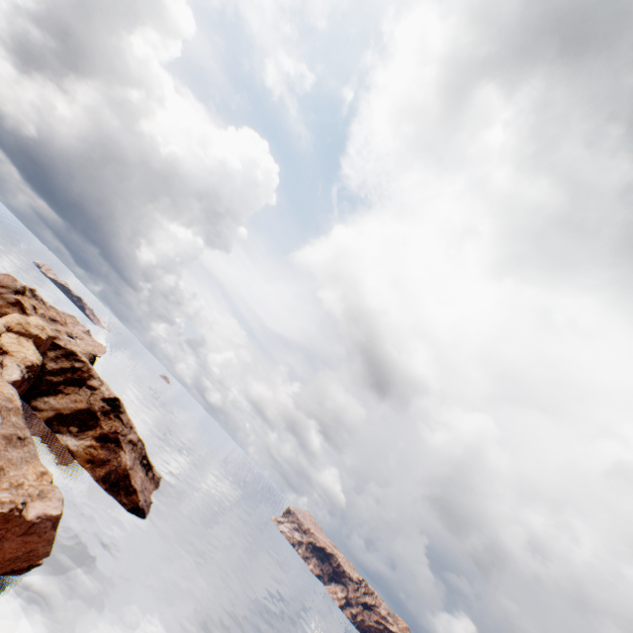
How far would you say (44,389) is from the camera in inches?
2202

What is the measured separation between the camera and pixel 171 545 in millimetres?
57406

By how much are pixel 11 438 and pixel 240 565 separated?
236ft

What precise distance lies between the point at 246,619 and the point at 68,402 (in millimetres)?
52095

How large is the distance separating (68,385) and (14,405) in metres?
30.2

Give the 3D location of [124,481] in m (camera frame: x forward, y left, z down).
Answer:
(55.19, 33.54, 28.71)

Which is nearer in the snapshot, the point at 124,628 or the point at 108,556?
the point at 124,628

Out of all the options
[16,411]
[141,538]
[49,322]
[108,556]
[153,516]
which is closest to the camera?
[16,411]

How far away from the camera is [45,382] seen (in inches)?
2226

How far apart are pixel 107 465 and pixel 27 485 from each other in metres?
32.6

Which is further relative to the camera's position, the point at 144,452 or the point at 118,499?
the point at 144,452

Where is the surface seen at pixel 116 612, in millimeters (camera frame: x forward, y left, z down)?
(35031, 22168, 32787)

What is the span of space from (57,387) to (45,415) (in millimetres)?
5298

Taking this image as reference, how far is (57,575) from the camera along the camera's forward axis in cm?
3253

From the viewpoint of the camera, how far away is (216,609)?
52938 mm

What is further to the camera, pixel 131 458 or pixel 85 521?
pixel 131 458

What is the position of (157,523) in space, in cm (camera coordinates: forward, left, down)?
(5944, 2981, 3891)

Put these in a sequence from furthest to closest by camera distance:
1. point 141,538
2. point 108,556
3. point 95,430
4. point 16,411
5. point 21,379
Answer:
1. point 95,430
2. point 141,538
3. point 21,379
4. point 108,556
5. point 16,411

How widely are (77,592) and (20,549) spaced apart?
1379 cm

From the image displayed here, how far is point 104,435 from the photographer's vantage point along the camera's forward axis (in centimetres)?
5694

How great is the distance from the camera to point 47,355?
5841cm

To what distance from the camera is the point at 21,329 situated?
163 feet

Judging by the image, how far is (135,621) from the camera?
1430 inches
